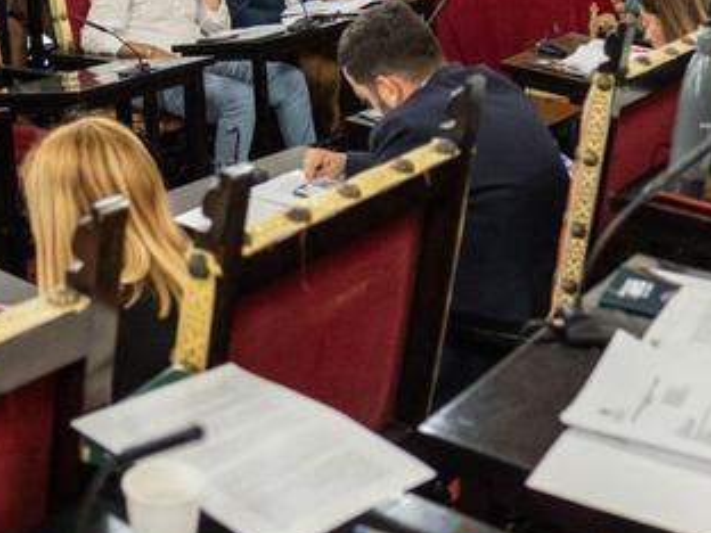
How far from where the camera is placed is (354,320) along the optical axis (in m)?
1.63

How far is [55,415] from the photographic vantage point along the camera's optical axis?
120 cm

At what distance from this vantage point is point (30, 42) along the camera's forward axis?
5053 mm

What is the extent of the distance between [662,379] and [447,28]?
4322 millimetres

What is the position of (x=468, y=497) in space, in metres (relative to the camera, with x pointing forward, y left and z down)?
(1.49, -0.13, 0.27)

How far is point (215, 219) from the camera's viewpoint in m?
1.26

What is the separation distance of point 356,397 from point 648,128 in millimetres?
944

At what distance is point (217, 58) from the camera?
408 centimetres

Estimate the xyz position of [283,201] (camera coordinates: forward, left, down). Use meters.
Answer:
(2.41, 0.13, -0.12)

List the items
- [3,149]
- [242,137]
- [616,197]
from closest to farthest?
[616,197] → [3,149] → [242,137]

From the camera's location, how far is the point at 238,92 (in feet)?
14.5

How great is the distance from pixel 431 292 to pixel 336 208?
0.33m

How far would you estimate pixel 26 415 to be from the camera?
46.1 inches

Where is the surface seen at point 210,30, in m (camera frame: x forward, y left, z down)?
(4.52, 0.51, -0.83)

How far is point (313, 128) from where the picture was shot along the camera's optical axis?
15.3ft

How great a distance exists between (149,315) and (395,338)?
12.9 inches

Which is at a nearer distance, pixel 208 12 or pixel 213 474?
pixel 213 474

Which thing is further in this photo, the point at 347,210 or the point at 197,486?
the point at 347,210

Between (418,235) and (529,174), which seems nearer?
(418,235)

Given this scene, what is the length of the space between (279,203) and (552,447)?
1175mm

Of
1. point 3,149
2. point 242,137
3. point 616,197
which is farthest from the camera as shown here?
point 242,137

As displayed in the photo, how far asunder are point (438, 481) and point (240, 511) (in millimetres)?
567

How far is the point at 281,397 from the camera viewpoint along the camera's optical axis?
1.33 meters
